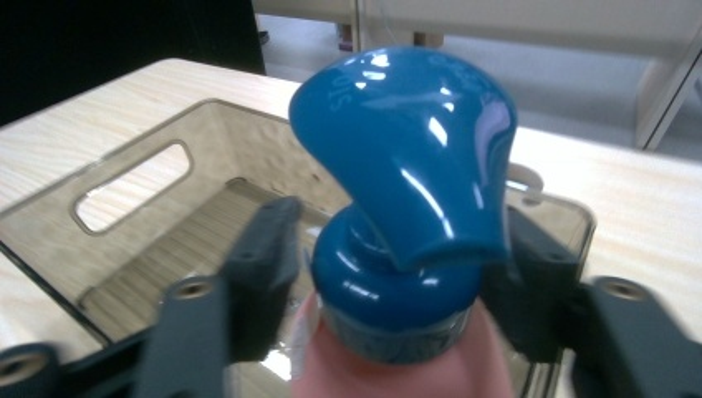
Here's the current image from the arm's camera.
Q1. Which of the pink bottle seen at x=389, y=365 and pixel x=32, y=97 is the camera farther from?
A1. pixel x=32, y=97

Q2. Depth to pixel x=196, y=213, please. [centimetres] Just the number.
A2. 28.8

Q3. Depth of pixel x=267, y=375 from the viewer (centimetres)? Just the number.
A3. 18.8

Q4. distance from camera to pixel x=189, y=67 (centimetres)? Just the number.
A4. 53.0

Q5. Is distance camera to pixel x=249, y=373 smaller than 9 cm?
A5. No

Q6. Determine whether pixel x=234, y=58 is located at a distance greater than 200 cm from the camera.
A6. No

